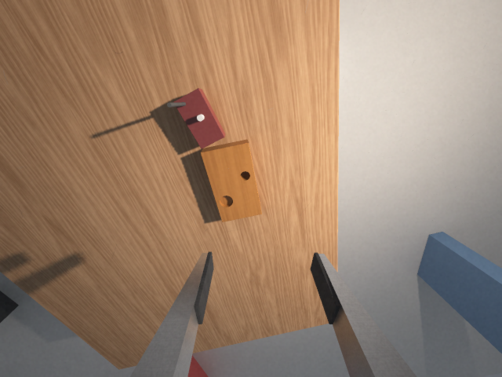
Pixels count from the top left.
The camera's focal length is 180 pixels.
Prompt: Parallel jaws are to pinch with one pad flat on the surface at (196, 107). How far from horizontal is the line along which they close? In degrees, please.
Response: 90 deg

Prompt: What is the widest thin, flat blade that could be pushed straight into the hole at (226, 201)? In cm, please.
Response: 2.2 centimetres

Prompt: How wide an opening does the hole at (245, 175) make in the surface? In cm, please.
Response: 1.6 centimetres

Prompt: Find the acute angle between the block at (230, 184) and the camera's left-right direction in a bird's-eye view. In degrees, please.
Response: 80 deg

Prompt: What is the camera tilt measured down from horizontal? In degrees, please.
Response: 64 deg

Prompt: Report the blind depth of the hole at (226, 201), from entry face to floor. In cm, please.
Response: 0.8 centimetres

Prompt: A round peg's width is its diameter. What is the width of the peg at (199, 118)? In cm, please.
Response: 0.8 centimetres

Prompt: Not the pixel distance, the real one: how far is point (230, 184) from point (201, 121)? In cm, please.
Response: 10.3 centimetres

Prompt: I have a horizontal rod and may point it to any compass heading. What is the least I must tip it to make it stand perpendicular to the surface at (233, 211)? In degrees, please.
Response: 90 deg

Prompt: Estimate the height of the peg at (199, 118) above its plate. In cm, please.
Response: 1.3 centimetres

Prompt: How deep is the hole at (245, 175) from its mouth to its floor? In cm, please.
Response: 1.5 centimetres

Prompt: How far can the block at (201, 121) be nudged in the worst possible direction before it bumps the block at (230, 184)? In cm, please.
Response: 0.5 centimetres

